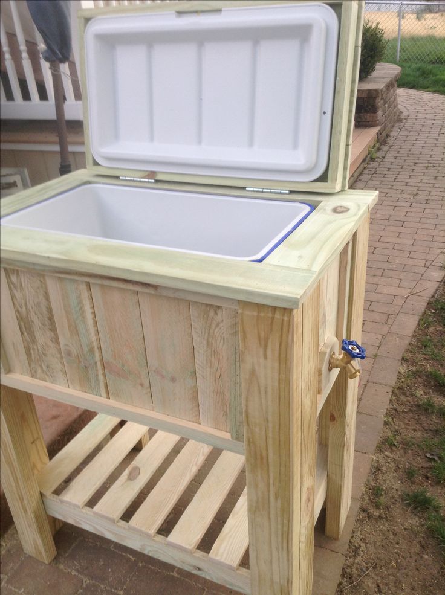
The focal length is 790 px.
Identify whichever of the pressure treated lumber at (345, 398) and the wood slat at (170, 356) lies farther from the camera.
the pressure treated lumber
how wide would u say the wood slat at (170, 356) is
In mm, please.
approximately 88 millimetres
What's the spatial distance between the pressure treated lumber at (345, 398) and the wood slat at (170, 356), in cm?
approximately 53.0 centimetres
